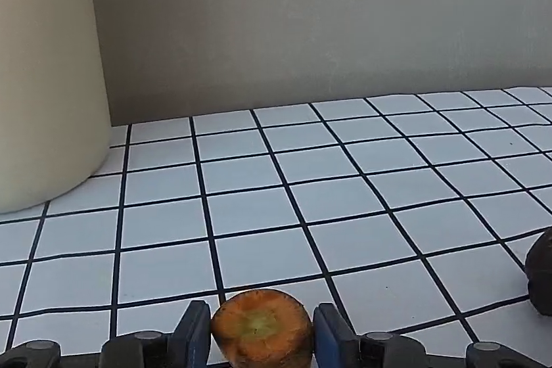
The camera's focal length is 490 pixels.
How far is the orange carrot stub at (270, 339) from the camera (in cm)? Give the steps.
Actual size ≈ 2.7 cm
Edge pixels: (229, 362), (309, 319)
Apparent size = sqrt((309 - 229)^2 + (362 - 319)^2) = 91 px
Depth = focal length * actual size / apparent size = 490 * 2.7 / 91 = 14.5 cm
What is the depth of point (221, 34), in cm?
36.9
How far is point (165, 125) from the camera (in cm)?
35.6
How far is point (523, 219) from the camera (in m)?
0.243
